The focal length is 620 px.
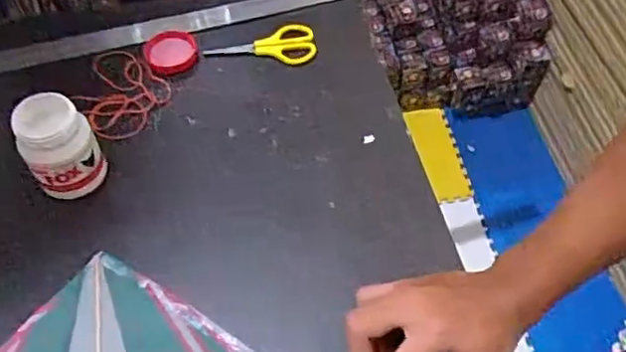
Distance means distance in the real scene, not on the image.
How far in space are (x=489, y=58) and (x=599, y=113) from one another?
276mm

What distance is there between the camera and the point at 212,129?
59.3 cm

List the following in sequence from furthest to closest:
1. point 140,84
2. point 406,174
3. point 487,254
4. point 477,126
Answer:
point 477,126
point 487,254
point 140,84
point 406,174

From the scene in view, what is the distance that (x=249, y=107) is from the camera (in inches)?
23.96

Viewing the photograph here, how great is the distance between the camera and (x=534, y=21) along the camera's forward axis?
4.409 ft

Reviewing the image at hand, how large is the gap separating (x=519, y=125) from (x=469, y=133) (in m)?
0.119

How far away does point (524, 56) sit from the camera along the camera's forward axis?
1.362 meters

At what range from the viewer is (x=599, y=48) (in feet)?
3.814

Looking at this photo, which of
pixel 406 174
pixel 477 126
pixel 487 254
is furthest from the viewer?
pixel 477 126

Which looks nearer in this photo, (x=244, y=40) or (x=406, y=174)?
(x=406, y=174)

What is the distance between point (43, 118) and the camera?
0.504 metres

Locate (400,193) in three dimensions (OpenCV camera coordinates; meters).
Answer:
(0.078, 0.015, 0.552)

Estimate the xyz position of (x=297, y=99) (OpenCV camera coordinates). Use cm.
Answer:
(-1.5, -7.5, 60.9)

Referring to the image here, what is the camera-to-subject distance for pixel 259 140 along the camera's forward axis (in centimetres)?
58.9

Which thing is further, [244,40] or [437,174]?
[437,174]

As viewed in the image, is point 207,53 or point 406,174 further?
point 207,53

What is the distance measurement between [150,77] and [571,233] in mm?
418

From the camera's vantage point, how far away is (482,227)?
1.340 meters

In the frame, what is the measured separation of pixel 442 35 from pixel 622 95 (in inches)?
16.54

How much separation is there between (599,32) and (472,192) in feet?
1.396

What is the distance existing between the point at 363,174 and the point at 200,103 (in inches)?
7.02

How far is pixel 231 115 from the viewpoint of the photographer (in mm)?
603

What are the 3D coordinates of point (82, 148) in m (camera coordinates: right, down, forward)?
(-0.193, -0.023, 0.522)
